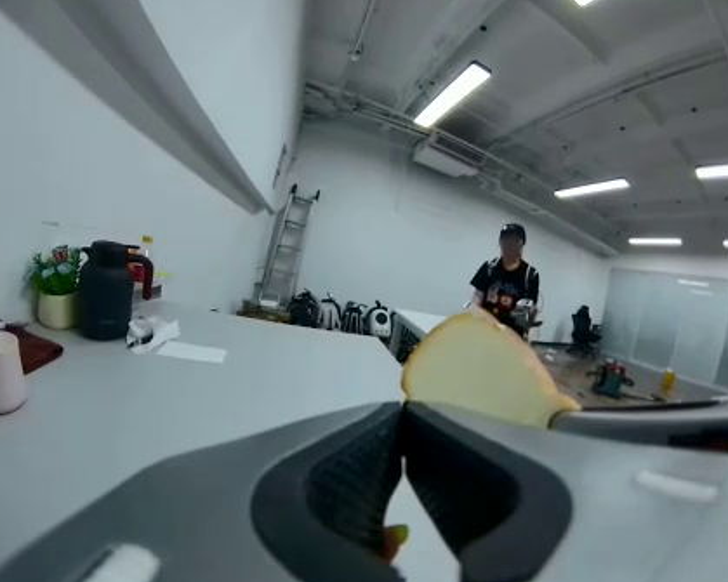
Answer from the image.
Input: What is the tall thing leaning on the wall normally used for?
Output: climbing to reach high places
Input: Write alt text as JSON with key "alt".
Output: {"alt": "Wrist-camera view of a dark gripper in front of a slice of bread, with a white table and a person standing in a large white room"}
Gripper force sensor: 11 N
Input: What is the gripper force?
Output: 11 N
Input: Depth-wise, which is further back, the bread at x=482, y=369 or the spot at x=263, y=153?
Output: The spot at x=263, y=153
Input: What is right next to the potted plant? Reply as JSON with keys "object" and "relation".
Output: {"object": "dark thermal jug", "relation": "next to the potted plant"}
